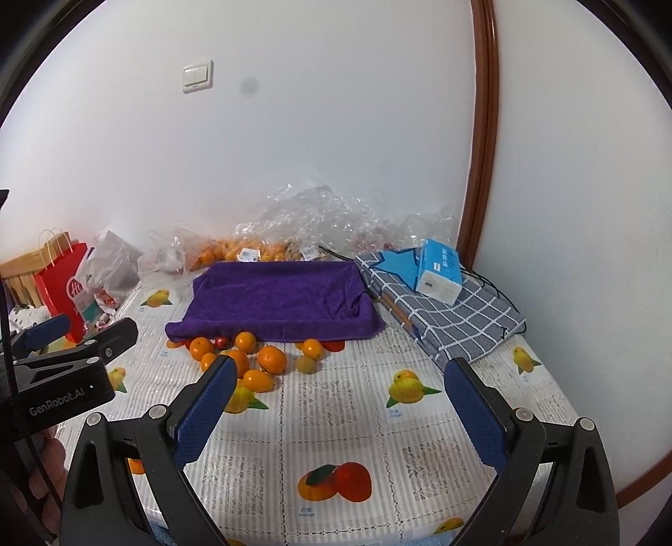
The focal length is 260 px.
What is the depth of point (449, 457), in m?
0.253
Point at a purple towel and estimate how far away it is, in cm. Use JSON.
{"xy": [274, 300], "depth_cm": 51.2}
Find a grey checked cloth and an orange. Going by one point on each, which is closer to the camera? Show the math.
Grey checked cloth: pixel (467, 329), depth ≈ 43.8 cm
Orange: pixel (271, 359), depth ≈ 35.0 cm
Comparison: 35.0 < 43.8
Answer: orange
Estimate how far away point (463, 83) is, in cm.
52.2
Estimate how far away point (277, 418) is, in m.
0.301
